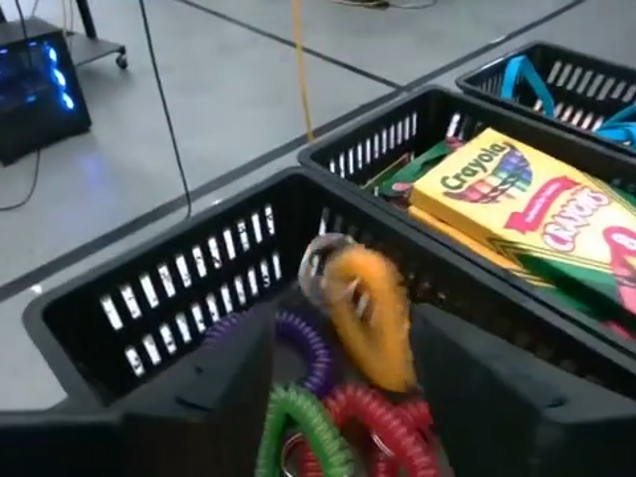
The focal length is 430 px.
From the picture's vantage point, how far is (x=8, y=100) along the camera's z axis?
74.93 inches

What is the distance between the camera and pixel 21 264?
154.0 cm

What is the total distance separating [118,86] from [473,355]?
2.954 m

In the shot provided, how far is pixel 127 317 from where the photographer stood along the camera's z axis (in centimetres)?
14.2

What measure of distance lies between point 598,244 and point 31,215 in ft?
6.688

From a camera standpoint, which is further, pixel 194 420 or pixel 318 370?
pixel 318 370

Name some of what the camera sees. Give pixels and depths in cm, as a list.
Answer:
- orange coil [370, 316]: 15.8 cm

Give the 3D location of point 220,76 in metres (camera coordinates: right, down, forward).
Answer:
(-0.621, -1.030, 2.709)

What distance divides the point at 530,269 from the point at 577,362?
0.171ft

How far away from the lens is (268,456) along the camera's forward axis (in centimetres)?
13.0

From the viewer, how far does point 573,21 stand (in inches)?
140.34

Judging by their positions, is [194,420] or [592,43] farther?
[592,43]

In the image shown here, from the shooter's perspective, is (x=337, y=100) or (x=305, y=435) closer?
(x=305, y=435)

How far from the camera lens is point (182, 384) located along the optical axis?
0.209 feet

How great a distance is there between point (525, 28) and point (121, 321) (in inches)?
159.81

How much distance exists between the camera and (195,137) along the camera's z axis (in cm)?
216.8

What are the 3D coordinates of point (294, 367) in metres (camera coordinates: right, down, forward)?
(-0.009, 0.051, 0.167)

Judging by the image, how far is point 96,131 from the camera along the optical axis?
221.0 cm
